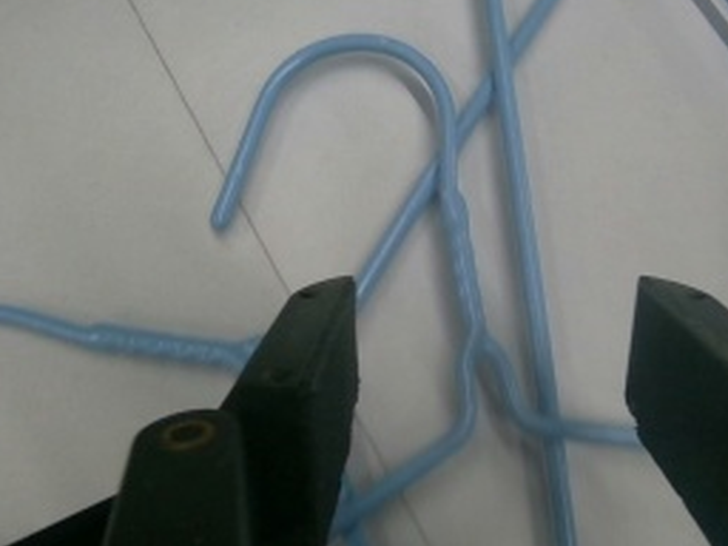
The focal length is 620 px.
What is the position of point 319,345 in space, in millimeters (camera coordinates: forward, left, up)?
(79, 5, -9)

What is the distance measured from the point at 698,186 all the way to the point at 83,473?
15.9cm

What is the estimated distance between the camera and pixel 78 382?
0.15 meters

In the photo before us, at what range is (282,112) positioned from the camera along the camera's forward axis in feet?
0.52

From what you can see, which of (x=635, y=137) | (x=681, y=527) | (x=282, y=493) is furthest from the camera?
(x=635, y=137)

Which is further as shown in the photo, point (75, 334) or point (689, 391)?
point (75, 334)

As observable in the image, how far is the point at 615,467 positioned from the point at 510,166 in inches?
2.96

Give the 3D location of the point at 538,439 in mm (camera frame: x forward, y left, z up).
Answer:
(135, -40, -38)

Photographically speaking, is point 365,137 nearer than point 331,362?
No

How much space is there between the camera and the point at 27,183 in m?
0.16

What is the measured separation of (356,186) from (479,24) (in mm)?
55

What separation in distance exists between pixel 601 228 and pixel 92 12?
0.460 ft

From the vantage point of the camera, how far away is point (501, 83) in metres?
0.15

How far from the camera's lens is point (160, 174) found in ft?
0.52

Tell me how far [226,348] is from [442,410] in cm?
5.1

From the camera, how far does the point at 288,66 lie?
0.16 metres

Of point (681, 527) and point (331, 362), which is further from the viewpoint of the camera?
point (681, 527)

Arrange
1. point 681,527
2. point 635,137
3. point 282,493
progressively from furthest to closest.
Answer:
point 635,137
point 681,527
point 282,493

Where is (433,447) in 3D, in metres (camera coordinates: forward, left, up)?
(0.136, -0.016, -0.039)

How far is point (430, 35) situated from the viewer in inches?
6.37

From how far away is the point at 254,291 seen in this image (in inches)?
5.84

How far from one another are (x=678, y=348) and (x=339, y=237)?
8.7 centimetres

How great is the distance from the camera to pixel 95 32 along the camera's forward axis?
0.17 metres
